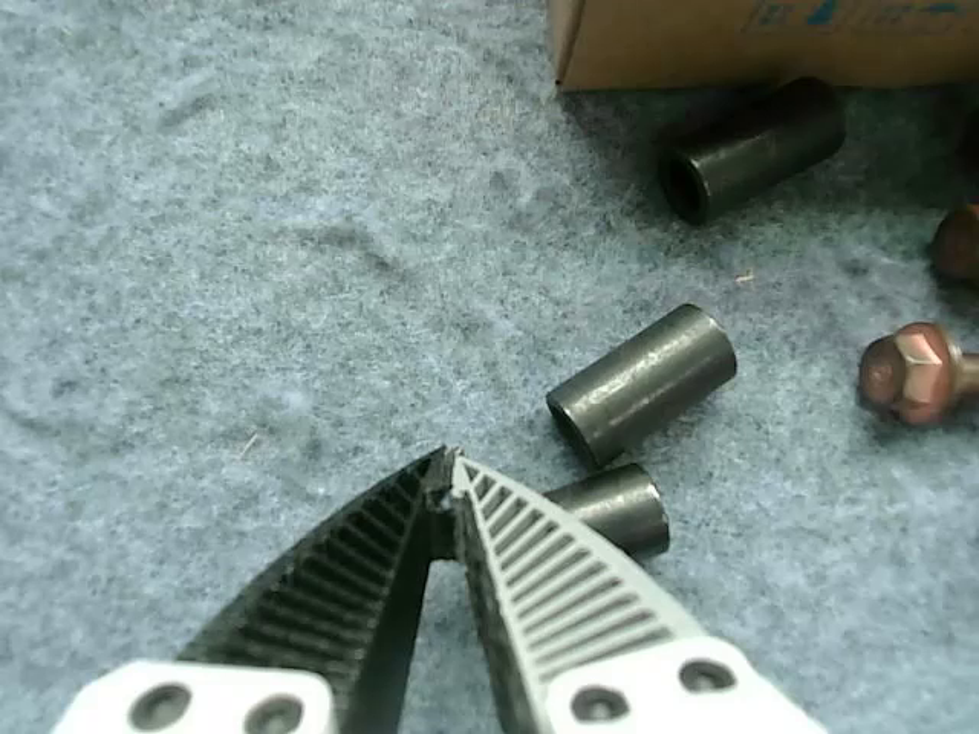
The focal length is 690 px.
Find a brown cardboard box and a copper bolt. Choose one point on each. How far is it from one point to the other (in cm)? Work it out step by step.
Brown cardboard box: at (606, 42), depth ≈ 13.9 cm
Copper bolt: at (956, 237), depth ≈ 14.4 cm
Difference in the image plane ≈ 8.3 cm
Depth difference = 14.4 - 13.9 = 0.5 cm
Total distance = √(difference in the image plane² + depth difference²) = √(8.3² + 0.5²) = 8.3 cm
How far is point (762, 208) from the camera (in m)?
0.152
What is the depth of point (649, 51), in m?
0.142
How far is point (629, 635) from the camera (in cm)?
8.1
